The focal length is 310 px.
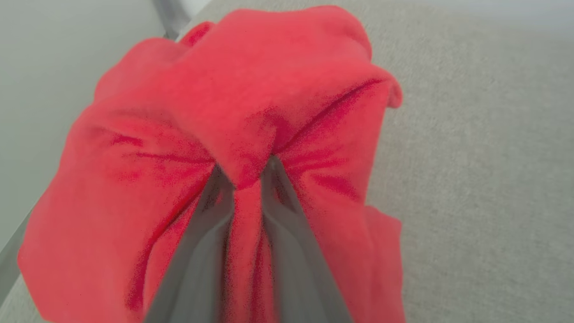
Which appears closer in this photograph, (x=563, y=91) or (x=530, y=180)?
(x=530, y=180)

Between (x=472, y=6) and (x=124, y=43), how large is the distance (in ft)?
1.923

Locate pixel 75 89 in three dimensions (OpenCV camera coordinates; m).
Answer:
(-0.358, -0.122, 0.491)

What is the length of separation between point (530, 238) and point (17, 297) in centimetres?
32.8

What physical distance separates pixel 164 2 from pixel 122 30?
0.130m

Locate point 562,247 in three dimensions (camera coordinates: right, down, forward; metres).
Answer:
(0.165, 0.052, 0.197)

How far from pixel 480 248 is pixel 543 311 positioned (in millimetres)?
44

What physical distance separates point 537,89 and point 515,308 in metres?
0.172

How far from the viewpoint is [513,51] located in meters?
0.276

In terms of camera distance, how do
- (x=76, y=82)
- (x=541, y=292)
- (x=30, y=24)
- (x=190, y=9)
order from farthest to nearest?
(x=190, y=9)
(x=76, y=82)
(x=30, y=24)
(x=541, y=292)

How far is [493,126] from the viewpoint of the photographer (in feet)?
0.771

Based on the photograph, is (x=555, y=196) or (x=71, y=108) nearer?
(x=555, y=196)

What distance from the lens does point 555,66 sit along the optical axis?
268mm

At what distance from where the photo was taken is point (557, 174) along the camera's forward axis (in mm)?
218

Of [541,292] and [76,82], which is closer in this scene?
[541,292]

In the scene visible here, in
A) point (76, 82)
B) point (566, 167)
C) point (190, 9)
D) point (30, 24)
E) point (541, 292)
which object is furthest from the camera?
point (190, 9)

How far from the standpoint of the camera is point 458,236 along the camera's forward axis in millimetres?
199

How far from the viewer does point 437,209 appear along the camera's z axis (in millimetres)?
207

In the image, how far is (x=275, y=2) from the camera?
12.30 inches

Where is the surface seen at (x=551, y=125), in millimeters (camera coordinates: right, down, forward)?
(195, -27, 237)

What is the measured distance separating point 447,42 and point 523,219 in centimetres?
16.0

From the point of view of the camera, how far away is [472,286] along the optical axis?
18.8cm

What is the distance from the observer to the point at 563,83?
0.258 meters
